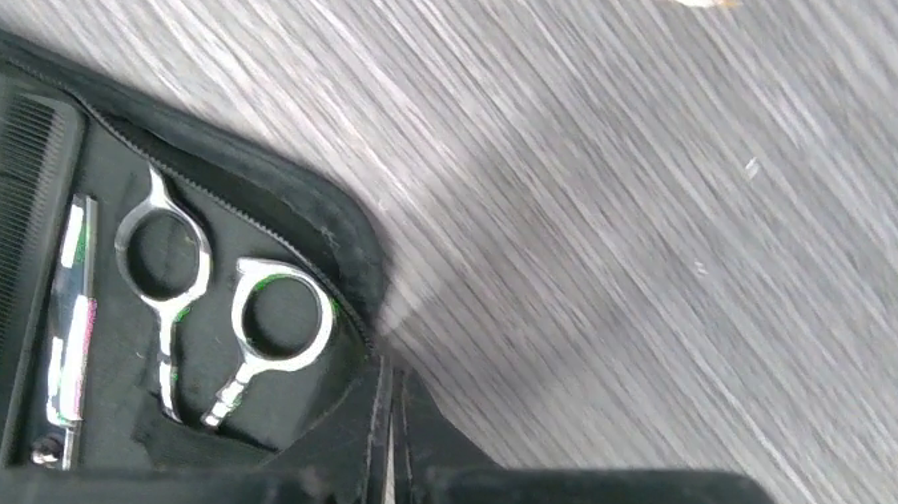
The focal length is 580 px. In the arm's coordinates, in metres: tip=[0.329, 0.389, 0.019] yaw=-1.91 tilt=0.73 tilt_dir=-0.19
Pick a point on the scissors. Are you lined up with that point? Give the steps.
Scissors: at (258, 270)
Where the gripper would land if lowered straight down: (394, 376)
Gap right in the picture ≈ -0.035 m
Gap up in the picture ≈ 0.028 m
Picture right, in the arm's axes = (cos(yaw), sin(yaw)) = (cos(-1.91), sin(-1.91)) = (-0.333, -0.943)
Picture up, in the arm's axes = (-sin(yaw), cos(yaw)) = (0.943, -0.333)
Move = gap right × picture right + gap up × picture up = -0.035 × (-0.333, -0.943) + 0.028 × (0.943, -0.333) = (0.038, 0.024) m
Goal = tip + move = (0.329, 0.389) + (0.038, 0.024) = (0.367, 0.413) m
Length of the move = √(0.038² + 0.024²) = 0.045 m
Lined up (within 0.02 m)? 0.045 ≥ 0.02, so no
